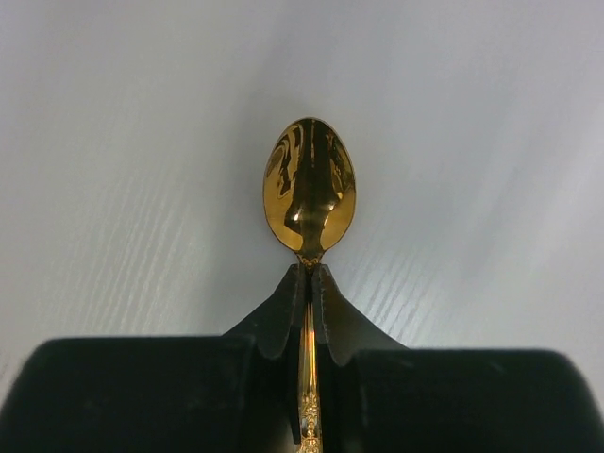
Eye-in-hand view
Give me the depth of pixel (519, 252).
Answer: 0.156 m
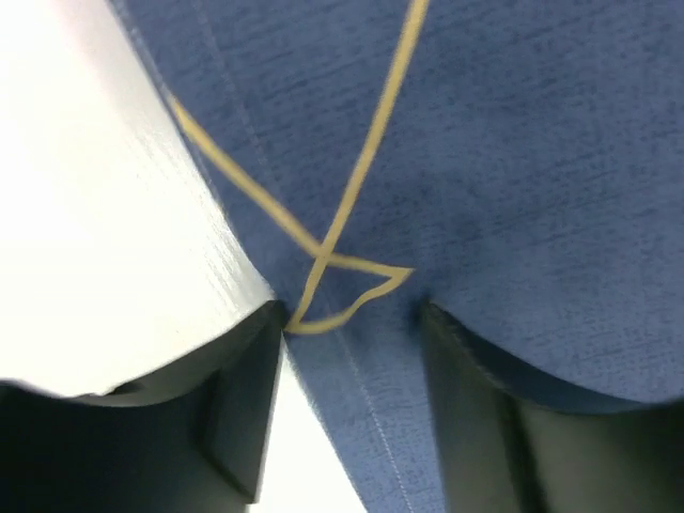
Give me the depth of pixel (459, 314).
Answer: 0.142 m
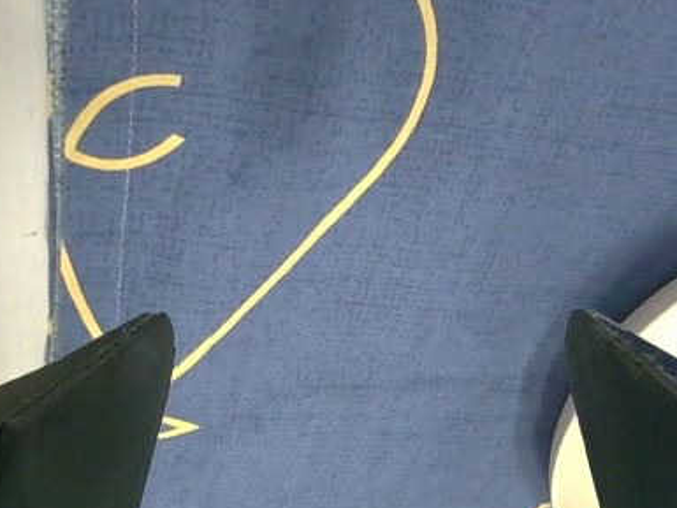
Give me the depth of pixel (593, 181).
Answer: 0.244 m
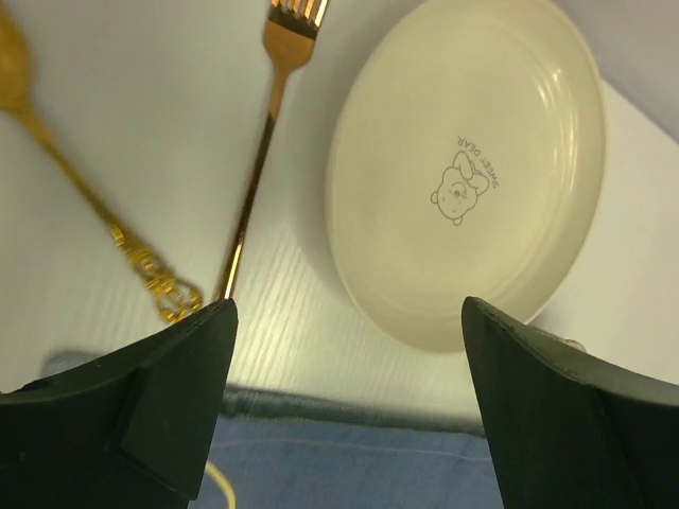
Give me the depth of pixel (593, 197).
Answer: 0.293 m
